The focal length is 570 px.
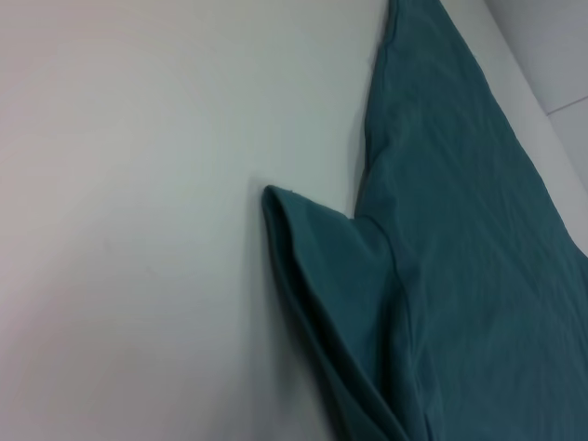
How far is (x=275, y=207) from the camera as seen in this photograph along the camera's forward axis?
242 millimetres

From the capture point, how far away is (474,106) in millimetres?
597

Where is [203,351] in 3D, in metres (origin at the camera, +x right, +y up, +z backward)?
(-0.029, -0.042, -0.181)

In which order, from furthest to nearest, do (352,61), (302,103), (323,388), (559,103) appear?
(559,103) → (352,61) → (302,103) → (323,388)

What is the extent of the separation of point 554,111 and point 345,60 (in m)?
0.778

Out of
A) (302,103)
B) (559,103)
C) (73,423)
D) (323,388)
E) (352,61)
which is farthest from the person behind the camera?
(559,103)

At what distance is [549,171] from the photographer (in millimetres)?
847

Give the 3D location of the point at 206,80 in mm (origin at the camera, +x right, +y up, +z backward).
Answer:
(-36, 58, -234)

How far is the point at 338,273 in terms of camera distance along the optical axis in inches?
10.26

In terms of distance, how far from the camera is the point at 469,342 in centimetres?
35.9

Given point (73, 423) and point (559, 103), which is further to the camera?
point (559, 103)

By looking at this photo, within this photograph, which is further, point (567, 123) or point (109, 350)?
point (567, 123)

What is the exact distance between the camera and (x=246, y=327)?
0.202m

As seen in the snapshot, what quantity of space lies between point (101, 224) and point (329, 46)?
22.9 cm

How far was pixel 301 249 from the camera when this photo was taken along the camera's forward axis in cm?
24.0

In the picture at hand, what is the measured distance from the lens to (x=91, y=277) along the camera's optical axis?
0.518 feet

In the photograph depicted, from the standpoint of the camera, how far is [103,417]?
0.480 feet

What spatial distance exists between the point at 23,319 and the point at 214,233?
78 mm

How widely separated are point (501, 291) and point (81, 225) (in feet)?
1.227

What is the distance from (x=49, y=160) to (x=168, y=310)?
0.184ft

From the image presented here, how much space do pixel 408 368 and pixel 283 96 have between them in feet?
0.475

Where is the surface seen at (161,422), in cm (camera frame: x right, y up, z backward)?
(-3.7, -5.7, -16.0)

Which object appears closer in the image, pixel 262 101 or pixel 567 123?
pixel 262 101
